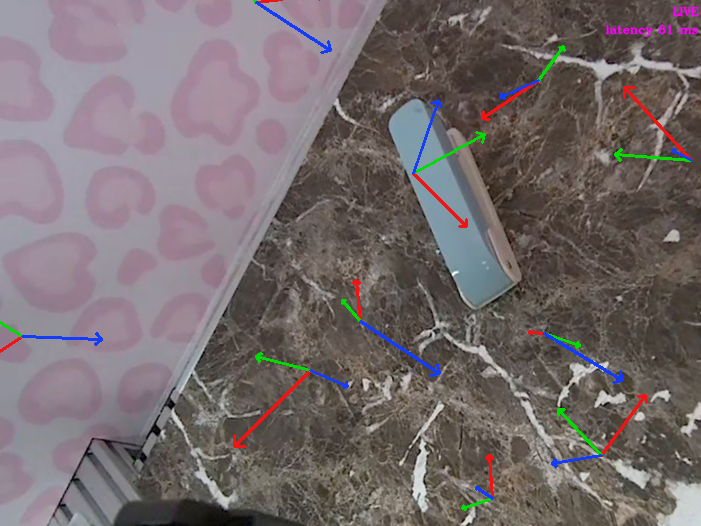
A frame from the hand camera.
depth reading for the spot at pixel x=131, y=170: 67.1 cm
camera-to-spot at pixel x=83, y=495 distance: 71.4 cm
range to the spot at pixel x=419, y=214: 54.9 cm
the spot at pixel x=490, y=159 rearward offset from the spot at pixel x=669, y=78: 7.9 cm
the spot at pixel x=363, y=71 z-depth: 65.1 cm
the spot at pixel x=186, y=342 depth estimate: 76.2 cm
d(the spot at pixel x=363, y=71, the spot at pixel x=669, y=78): 29.7 cm
